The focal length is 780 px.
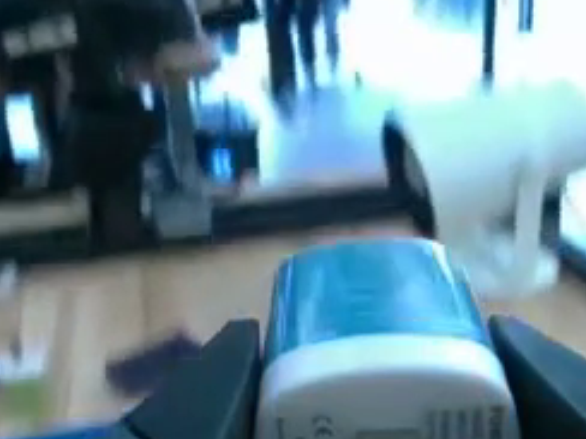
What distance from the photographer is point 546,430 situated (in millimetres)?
80

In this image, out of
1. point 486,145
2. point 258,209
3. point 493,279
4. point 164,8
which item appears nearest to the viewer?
point 164,8

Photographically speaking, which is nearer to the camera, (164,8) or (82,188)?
(164,8)

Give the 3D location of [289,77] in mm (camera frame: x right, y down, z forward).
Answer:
(-16, -708, 3926)

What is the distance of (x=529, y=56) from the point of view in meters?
4.092

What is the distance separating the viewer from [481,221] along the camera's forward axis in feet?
1.999

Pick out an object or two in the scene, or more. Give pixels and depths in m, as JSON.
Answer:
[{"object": "blue-and-white adapter", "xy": [373, 399], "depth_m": 0.085}]

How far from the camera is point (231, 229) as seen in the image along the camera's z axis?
2.464 ft

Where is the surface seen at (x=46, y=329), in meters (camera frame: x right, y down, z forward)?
(-0.192, 0.086, 0.615)

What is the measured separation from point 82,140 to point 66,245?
10.5cm

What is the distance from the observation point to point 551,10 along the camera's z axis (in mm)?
3993

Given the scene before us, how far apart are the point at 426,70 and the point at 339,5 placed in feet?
1.849

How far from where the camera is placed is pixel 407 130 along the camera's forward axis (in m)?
0.591

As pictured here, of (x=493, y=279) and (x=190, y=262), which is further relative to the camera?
(x=190, y=262)

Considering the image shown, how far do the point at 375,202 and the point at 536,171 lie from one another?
220 millimetres

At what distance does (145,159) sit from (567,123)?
36.4 cm

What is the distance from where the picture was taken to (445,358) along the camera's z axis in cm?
8.6

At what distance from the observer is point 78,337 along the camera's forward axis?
0.605 m
